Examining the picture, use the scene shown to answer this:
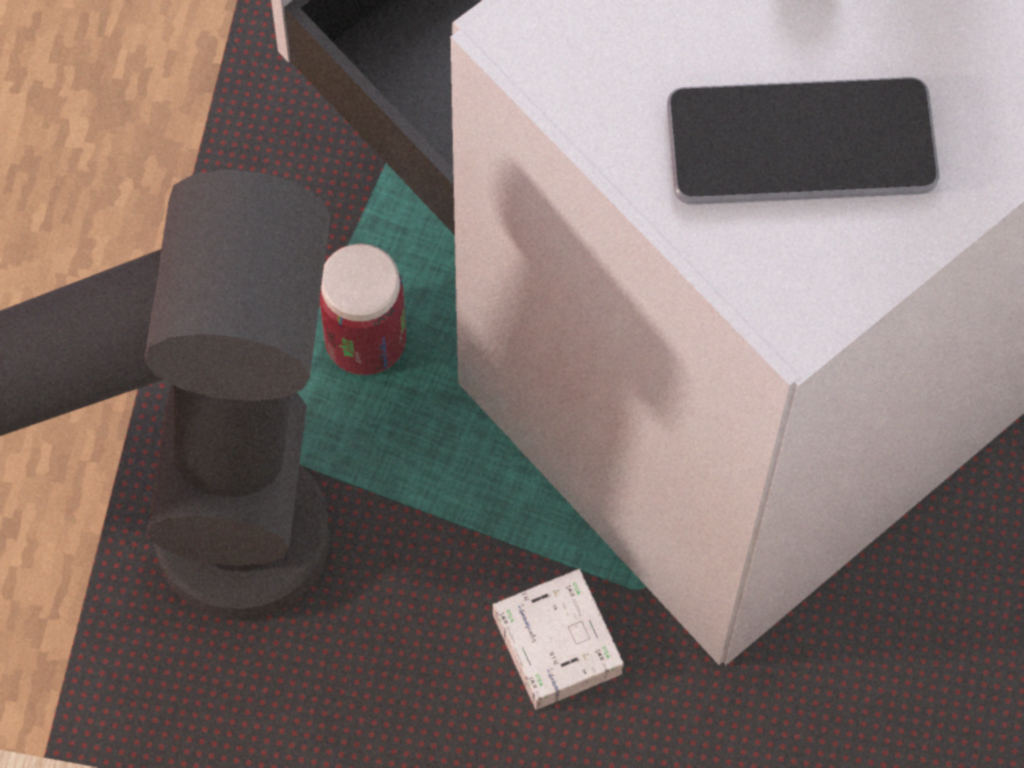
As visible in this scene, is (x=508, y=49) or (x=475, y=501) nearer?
(x=508, y=49)

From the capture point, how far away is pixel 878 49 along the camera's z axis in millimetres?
1752

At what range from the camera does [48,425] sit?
9.535 feet

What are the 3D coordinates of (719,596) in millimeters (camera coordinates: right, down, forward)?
(148, 152, 2050)

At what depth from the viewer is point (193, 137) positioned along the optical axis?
303.5cm

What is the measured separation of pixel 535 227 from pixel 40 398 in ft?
1.102

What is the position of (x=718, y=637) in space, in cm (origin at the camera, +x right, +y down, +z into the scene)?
(15.2, 18.7, 212.0)

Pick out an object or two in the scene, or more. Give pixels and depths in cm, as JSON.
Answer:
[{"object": "phone", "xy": [802, 140], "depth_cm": 171.8}, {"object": "box", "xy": [557, 639], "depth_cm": 214.5}]

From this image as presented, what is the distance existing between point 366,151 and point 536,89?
1.998 feet

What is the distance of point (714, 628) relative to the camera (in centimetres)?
211.3

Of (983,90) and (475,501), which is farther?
(475,501)

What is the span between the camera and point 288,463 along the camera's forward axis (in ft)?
6.711

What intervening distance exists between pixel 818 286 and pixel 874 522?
499mm

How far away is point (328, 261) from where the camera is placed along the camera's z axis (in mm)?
2165

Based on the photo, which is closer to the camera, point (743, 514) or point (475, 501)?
point (743, 514)

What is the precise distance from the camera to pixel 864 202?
67.37 inches

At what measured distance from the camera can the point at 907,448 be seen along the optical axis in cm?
202.9

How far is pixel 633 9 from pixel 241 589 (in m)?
0.612
